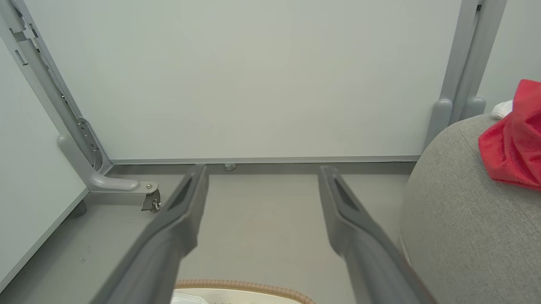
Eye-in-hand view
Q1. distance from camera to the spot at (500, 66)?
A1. That's 53.6 centimeters.

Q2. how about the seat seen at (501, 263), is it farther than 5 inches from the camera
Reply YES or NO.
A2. YES.

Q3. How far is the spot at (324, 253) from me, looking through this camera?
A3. It's about 56.5 centimeters away.

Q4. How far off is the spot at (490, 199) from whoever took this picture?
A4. 27.4 centimeters.

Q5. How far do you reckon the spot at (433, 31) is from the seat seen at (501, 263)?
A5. My estimate is 43.9 centimeters.

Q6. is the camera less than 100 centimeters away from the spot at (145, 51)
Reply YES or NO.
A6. YES.

